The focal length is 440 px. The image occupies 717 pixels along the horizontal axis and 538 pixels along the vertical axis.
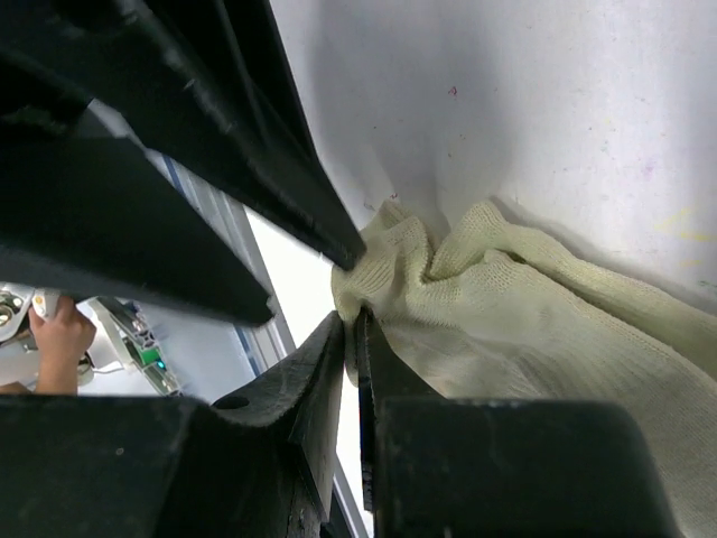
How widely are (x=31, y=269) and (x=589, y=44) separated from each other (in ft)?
0.386

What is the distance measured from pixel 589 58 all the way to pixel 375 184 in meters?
0.078

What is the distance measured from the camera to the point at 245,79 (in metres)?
0.088

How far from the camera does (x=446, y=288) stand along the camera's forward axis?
12.6cm

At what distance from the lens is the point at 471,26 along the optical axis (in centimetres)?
10.3

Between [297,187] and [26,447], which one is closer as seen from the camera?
[26,447]

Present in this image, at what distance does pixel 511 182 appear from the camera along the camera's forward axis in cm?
11.3

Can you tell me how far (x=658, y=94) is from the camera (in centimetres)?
8.2

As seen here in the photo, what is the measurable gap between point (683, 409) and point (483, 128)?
78mm

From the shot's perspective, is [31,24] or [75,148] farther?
[75,148]

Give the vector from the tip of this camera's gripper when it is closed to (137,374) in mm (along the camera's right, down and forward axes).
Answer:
(-466, 203, 747)

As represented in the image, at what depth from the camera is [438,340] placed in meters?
0.138

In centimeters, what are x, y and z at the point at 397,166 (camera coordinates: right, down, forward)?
(1.0, -3.2, 14.1)

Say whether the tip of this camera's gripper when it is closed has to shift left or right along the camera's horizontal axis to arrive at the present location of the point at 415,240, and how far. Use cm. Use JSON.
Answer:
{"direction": "right", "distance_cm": 2.0}

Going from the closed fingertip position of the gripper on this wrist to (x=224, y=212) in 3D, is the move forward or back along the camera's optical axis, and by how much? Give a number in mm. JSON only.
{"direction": "forward", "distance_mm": 111}

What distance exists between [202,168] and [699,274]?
99 mm

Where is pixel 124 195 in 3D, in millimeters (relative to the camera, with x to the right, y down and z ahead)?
(-59, -17, 107)

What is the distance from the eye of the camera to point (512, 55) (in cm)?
9.9

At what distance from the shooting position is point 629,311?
0.098 meters

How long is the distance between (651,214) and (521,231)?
2.8cm

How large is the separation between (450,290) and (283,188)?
0.196ft

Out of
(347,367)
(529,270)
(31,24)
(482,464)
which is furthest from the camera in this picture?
(347,367)

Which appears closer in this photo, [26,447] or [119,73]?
[26,447]

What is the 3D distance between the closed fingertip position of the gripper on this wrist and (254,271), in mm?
135

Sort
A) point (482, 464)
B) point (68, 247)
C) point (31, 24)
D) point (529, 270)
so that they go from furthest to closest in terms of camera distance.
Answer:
point (529, 270) > point (68, 247) > point (31, 24) > point (482, 464)

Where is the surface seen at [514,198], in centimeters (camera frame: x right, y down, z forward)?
(3.8, -1.8, 11.4)

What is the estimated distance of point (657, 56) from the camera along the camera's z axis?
3.13 inches
